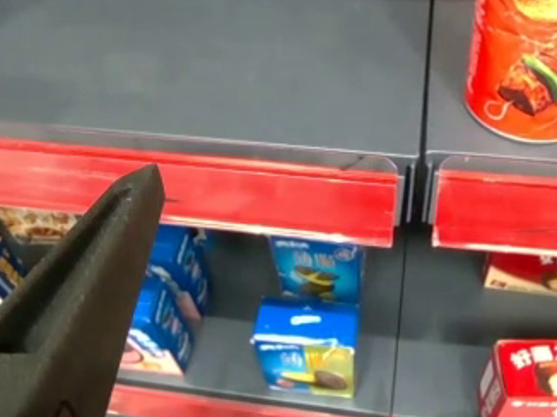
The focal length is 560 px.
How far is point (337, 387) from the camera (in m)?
0.542
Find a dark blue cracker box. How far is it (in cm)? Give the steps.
Pixel: (306, 330)
Edge pixels: (253, 343), (353, 350)
Span in the image = √((353 − 253)² + (350 − 343)²) = 100 px
Physical span ≈ 9.0 cm
Distance = focal length × physical span ÷ span in the image = 560 × 9.0 ÷ 100 = 50.4 cm
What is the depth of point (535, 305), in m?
0.619
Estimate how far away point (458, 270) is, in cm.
64.8
